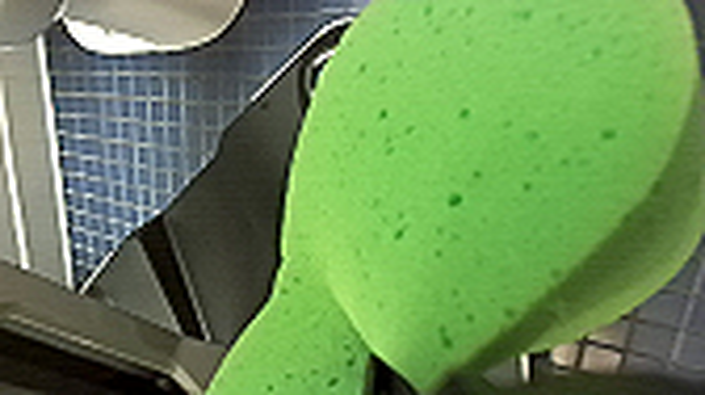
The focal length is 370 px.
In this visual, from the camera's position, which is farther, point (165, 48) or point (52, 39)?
point (52, 39)

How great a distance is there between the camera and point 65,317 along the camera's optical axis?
10.35 inches

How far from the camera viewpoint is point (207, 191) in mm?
476

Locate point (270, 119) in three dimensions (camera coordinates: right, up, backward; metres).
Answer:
(-0.072, 0.081, -0.368)

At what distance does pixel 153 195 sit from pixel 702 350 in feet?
3.368

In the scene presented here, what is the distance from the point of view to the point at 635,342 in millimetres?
522

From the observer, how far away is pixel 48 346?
26.3 cm

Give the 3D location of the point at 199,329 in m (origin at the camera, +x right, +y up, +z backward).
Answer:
(-0.192, -0.173, -0.489)

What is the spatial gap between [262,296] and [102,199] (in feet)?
2.463

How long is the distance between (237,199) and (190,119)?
40.8cm

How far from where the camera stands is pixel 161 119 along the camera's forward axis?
2.607ft

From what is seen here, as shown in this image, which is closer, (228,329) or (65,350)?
(65,350)

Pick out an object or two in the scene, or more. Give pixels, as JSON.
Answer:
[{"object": "bright green sponge", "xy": [493, 178]}]

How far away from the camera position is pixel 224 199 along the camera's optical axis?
1.484 ft

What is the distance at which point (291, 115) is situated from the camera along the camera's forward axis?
353 mm

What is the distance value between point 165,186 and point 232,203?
0.478m

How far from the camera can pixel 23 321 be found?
0.825 ft

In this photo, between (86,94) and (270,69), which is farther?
(86,94)
